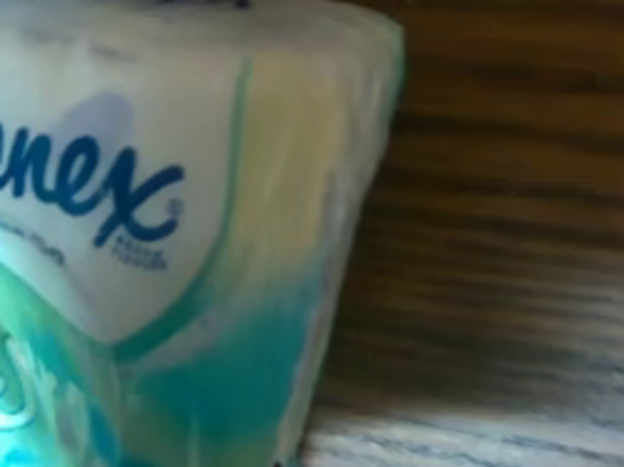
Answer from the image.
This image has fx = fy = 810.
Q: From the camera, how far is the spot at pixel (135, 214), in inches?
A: Approximately 2.4 in
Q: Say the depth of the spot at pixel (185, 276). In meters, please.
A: Approximately 0.062 m
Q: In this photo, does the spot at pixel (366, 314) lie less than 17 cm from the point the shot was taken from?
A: Yes
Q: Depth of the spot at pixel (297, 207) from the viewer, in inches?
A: Approximately 2.5 in
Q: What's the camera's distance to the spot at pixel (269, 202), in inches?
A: Approximately 2.4 in
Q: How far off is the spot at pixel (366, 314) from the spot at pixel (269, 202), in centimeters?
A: Approximately 4.0 cm
